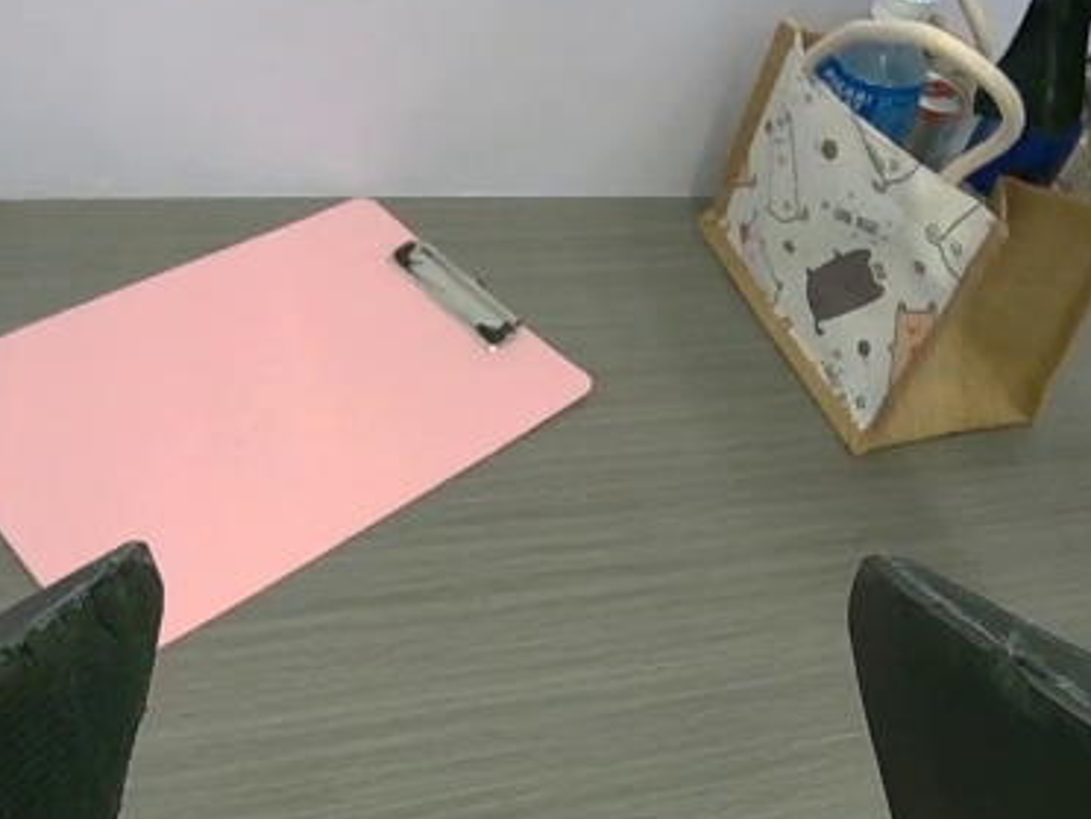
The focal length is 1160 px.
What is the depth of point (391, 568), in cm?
55.8
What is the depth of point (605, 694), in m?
0.531
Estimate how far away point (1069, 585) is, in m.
0.629
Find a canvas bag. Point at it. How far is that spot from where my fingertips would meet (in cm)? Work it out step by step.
Where the fingertips would meet: at (516, 579), depth ≈ 14.9 cm
Canvas bag: at (945, 327), depth ≈ 61.4 cm
Forward = object depth - fingertip depth = 61.4 - 14.9 = 46.5 cm
Right of the fingertips ≈ 21.9 cm
Down from the fingertips ≈ -7.7 cm
Straight-line distance = √(forward² + right² + down²) = √(46.5² + 21.9² + (-7.7)²) = 52.0 cm
